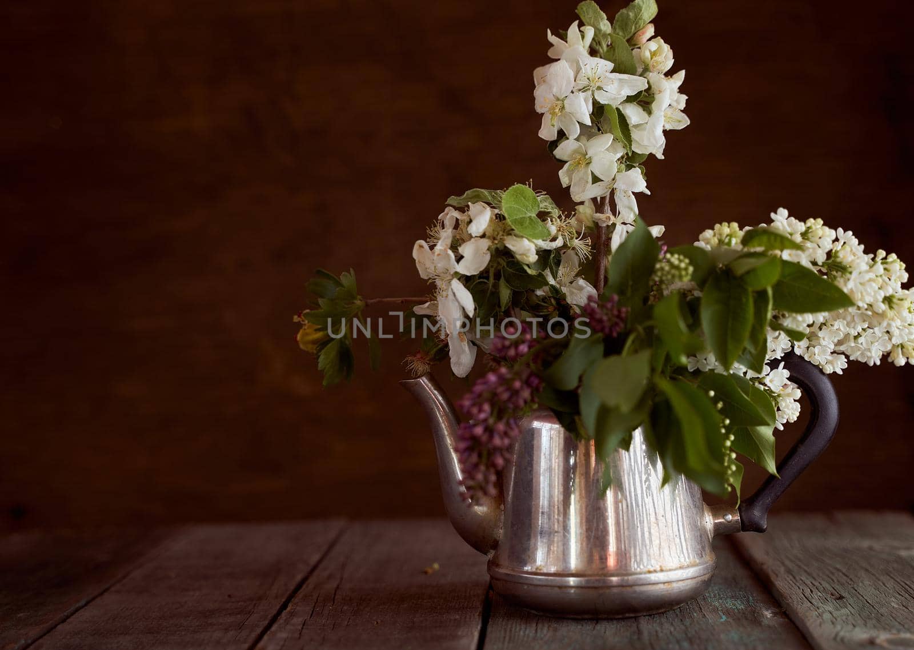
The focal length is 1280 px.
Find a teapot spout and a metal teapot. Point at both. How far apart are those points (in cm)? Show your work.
Teapot spout: pixel (450, 474), depth ≈ 74.3 cm
Metal teapot: pixel (606, 526), depth ≈ 67.1 cm
Difference across the image ≈ 8.4 cm
Depth difference = 74.3 - 67.1 = 7.2 cm
Straight-line distance = sqrt(difference across the image^2 + depth difference^2) = sqrt(8.4^2 + 7.2^2) = 11.1 cm
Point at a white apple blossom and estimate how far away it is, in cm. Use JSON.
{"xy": [452, 286], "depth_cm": 67.4}
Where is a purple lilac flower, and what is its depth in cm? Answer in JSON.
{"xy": [496, 416], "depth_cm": 62.1}
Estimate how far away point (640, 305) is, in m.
0.640
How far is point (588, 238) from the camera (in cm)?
73.4
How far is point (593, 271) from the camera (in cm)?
71.4
